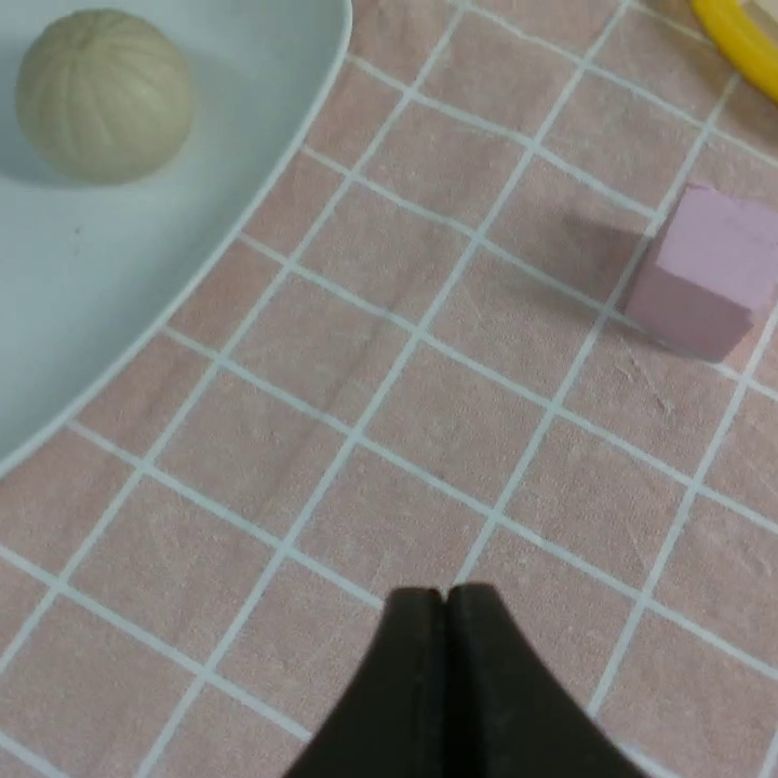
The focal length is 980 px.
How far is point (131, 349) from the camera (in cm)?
28.2
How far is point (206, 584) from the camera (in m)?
0.28
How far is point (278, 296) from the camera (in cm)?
31.3
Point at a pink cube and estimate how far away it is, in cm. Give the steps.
Position in the image: (703, 290)
Edge pixels: (677, 347), (746, 201)
Apparent size = sqrt((746 - 677)**2 + (347 - 201)**2) = 161 px
Actual size ~ 4.8 cm
Distance = focal length * actual size / apparent size = 980 * 4.8 / 161 = 29.2 cm
